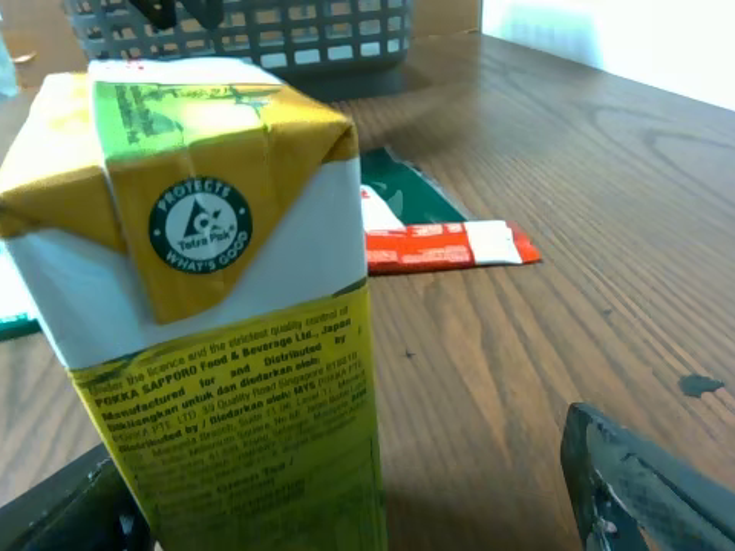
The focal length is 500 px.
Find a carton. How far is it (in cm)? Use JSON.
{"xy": [172, 199], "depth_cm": 5.1}
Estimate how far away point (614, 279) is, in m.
0.245
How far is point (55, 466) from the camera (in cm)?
17.9
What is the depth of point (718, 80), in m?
0.460
